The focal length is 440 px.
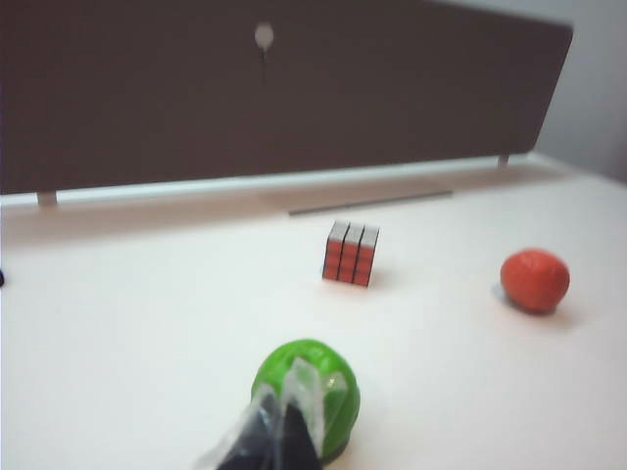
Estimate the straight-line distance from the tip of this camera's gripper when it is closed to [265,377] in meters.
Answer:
0.229

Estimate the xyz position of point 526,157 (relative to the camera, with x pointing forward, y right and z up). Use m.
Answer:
(1.217, 0.557, 0.215)

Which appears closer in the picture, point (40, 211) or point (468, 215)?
point (40, 211)

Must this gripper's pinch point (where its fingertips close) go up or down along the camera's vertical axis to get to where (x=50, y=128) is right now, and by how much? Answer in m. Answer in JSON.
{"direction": "up", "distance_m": 0.177}

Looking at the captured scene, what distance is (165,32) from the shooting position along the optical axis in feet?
1.959

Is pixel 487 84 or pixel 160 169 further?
pixel 487 84

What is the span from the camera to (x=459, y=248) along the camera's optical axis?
26.26 inches

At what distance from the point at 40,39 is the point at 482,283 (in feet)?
2.039

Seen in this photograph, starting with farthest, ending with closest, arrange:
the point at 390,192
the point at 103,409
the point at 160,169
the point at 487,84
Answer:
the point at 487,84, the point at 390,192, the point at 160,169, the point at 103,409

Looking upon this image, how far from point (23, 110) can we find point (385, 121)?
1.932ft

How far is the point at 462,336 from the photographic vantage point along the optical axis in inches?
18.70

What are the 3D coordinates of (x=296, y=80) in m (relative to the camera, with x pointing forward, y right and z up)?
(0.727, -0.042, 0.254)

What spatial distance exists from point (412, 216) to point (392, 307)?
0.916ft

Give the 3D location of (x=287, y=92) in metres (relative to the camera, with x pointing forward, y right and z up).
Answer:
(0.730, -0.056, 0.235)

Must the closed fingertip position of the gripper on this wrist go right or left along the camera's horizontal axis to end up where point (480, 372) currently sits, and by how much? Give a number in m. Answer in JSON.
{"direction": "right", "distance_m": 0.161}

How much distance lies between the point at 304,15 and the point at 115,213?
40.9cm

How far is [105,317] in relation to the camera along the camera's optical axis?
0.434 metres

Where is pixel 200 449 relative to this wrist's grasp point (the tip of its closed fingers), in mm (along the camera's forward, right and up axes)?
(227, -78, -116)

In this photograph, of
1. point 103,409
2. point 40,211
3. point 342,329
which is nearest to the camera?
point 103,409

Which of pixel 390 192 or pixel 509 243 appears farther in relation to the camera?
pixel 390 192

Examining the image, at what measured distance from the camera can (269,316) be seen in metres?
0.467

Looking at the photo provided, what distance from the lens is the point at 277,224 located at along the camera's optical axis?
66.2 centimetres

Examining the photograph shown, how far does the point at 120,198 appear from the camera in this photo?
0.678m

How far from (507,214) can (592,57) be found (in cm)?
70.5

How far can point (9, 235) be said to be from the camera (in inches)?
21.51

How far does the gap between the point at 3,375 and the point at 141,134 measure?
38.5 centimetres

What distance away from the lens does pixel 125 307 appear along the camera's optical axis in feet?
1.483
